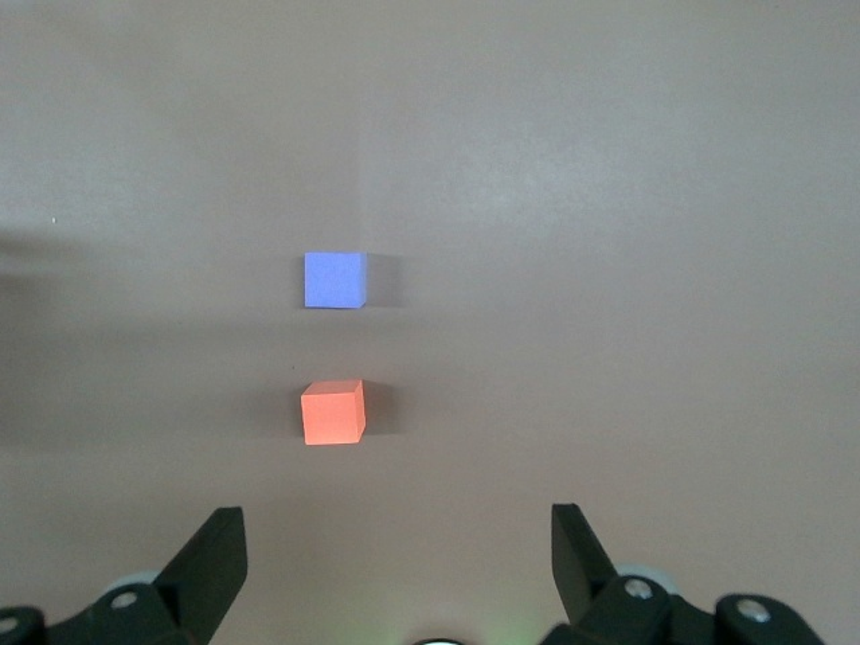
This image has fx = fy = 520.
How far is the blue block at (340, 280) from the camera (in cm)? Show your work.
True size ≈ 6.6 cm
Edges: (305, 280), (366, 280)
Apparent size = 366 - 305 = 61 px
Depth = focal length * true size / apparent size = 520 * 6.6 / 61 = 56.3 cm
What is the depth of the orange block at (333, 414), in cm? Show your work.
True size ≈ 7.5 cm
Edges: (331, 380), (335, 443)
Apparent size = sqrt((335 - 331)^2 + (443 - 380)^2) = 63 px
Depth = focal length * true size / apparent size = 520 * 7.5 / 63 = 61.9 cm
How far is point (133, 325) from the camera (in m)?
0.645
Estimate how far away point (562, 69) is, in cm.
58.2
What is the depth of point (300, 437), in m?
0.665
